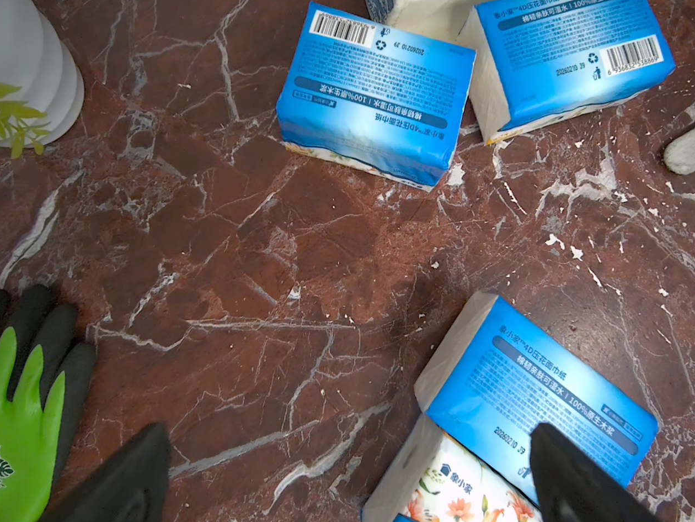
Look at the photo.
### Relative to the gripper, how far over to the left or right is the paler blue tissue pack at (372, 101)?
Lining my fingers up with the paler blue tissue pack at (372, 101) takes a sideways move of 1.4 centimeters to the right.

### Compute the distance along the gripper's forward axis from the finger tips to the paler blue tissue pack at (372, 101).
Along where the gripper points, the separation between its tips and the paler blue tissue pack at (372, 101) is 21.4 centimeters.

